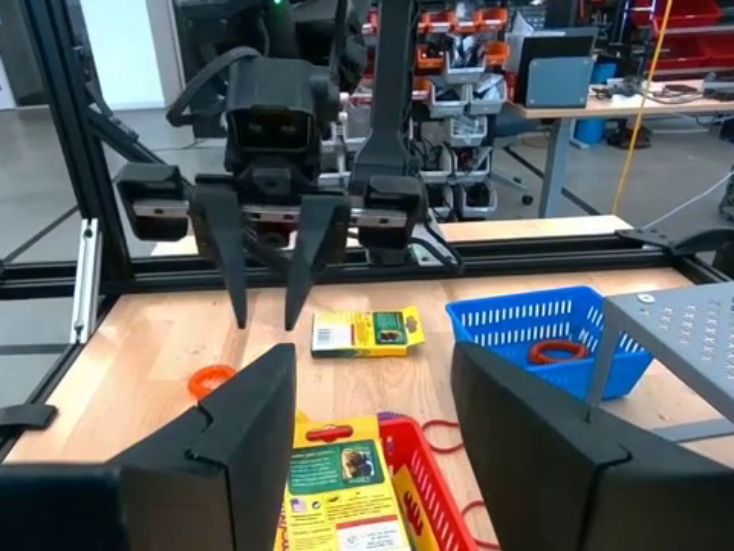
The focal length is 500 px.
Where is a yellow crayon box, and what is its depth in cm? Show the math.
Pixel: (350, 334)
Opposite edges: (313, 337), (423, 330)
Size in pixels = √((423 - 313)² + (337 - 330)²) = 110 px
True size ≈ 11.6 cm
Depth = focal length × true size / size in pixels = 500 × 11.6 / 110 = 52.7 cm
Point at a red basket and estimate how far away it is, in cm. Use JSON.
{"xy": [405, 446], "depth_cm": 34.3}
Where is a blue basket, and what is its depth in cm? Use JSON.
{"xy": [514, 320], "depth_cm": 49.1}
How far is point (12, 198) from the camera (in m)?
3.480
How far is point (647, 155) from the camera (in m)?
3.613
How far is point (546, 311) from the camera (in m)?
0.491
